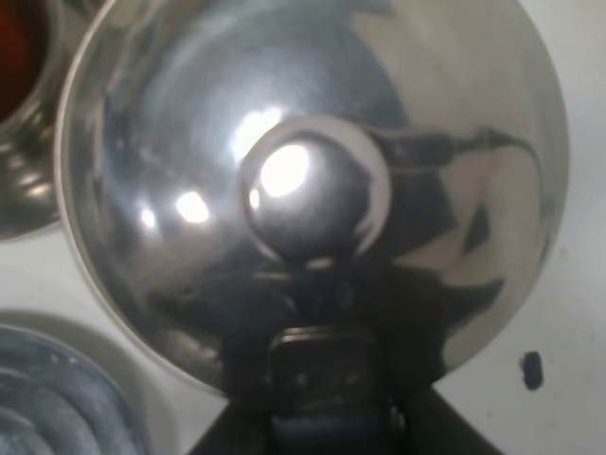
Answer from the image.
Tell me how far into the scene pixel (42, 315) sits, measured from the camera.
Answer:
Roughly 158 mm.
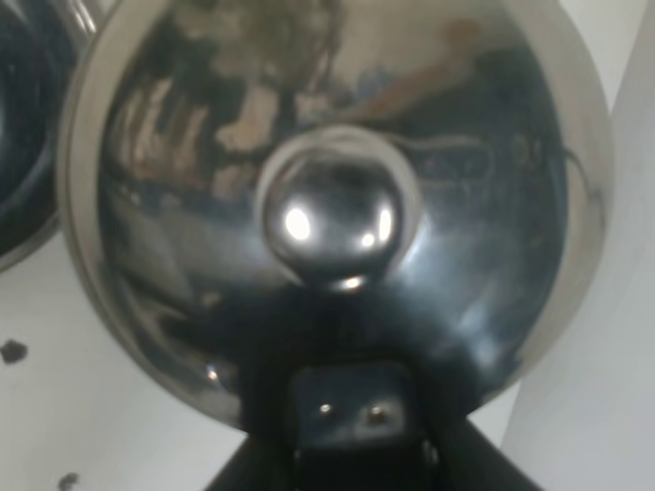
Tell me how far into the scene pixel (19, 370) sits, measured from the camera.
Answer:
Roughly 190 mm.
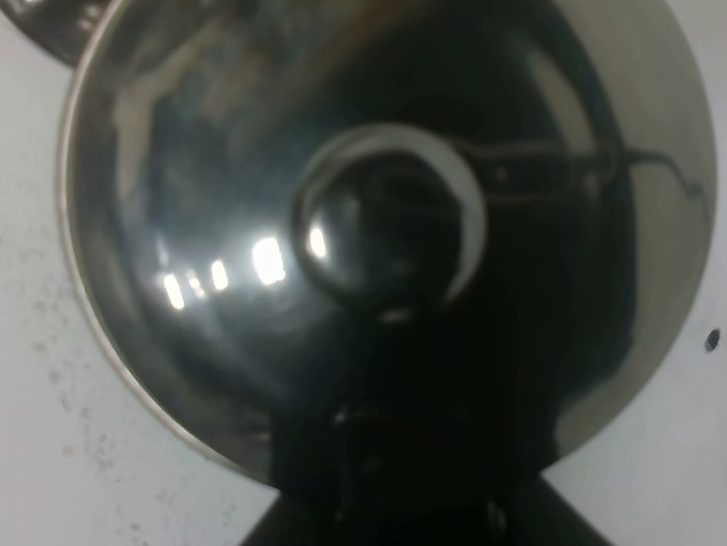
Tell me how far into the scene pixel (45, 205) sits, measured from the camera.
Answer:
Roughly 209 mm.
